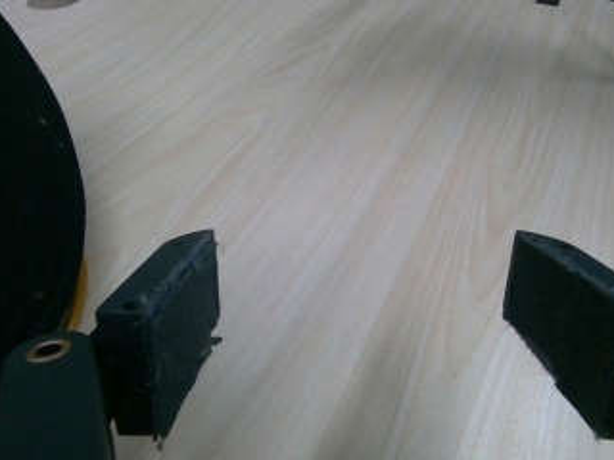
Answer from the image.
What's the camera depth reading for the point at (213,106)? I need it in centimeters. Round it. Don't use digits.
twenty-nine centimetres
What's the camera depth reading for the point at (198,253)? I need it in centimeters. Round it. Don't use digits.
nine centimetres
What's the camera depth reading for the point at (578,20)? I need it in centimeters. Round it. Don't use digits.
thirty-eight centimetres
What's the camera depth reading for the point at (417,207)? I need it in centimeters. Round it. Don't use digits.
twenty-three centimetres
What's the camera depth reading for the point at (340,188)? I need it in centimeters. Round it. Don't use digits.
twenty-four centimetres
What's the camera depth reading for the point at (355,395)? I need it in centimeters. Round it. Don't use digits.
sixteen centimetres
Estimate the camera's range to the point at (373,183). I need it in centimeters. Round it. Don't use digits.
twenty-four centimetres
